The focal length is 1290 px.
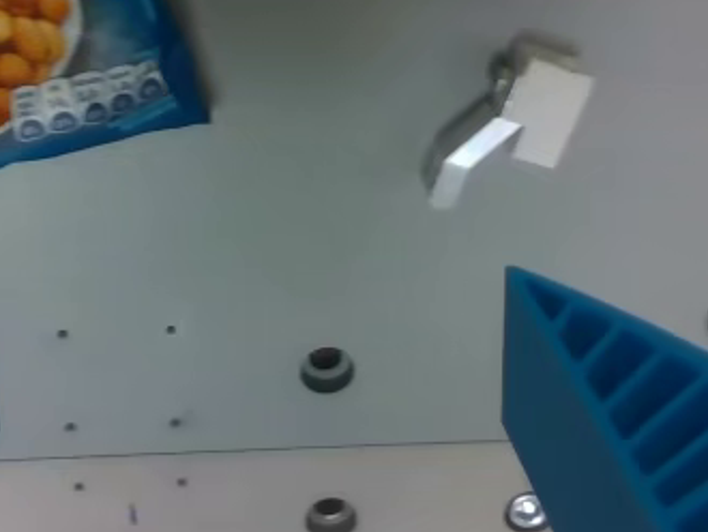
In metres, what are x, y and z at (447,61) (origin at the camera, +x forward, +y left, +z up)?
(0.394, -0.028, 0.062)

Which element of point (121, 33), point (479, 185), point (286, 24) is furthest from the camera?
point (479, 185)

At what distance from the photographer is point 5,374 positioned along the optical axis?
1.395ft

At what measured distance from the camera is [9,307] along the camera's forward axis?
1.363 feet

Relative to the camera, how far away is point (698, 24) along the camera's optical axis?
1.306 feet

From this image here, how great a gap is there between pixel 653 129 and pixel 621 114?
1.2 cm

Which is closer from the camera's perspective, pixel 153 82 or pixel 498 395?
pixel 153 82

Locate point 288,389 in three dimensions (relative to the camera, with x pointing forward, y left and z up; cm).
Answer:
(43.8, 2.2, -4.2)

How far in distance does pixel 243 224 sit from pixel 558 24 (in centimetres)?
11.4

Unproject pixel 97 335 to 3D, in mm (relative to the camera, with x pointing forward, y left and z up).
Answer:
(423, 84, -23)

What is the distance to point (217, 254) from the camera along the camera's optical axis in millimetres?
414

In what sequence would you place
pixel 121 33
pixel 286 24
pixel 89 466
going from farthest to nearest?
pixel 89 466 > pixel 286 24 > pixel 121 33

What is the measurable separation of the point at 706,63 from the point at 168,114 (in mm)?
164

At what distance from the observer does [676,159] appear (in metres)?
0.418

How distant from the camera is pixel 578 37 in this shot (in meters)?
0.396

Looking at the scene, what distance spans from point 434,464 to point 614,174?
118 mm

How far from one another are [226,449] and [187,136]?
11.5cm

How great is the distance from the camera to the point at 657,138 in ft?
1.357

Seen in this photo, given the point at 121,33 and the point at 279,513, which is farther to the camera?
the point at 279,513

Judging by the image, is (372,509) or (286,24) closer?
(286,24)

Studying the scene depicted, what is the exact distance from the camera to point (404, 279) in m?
0.425

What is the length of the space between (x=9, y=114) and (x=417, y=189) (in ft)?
0.426

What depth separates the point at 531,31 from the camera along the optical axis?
39.3cm
